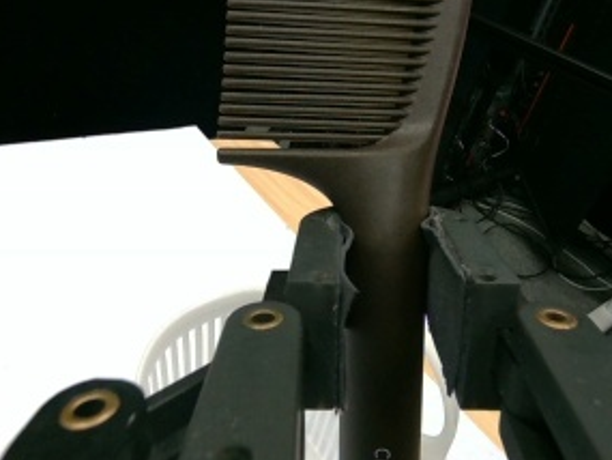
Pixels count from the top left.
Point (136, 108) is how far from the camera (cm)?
The camera is 82.9 cm from point (136, 108).

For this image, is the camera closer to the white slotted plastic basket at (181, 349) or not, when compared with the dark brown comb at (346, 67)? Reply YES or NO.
NO

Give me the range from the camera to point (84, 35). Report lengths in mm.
I'd say 741 mm.

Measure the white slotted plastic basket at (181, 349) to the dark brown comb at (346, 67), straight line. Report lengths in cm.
Best guess: 16.5 cm.

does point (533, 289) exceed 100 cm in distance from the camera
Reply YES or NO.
YES

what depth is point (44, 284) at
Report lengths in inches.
Looks like 13.2 in.

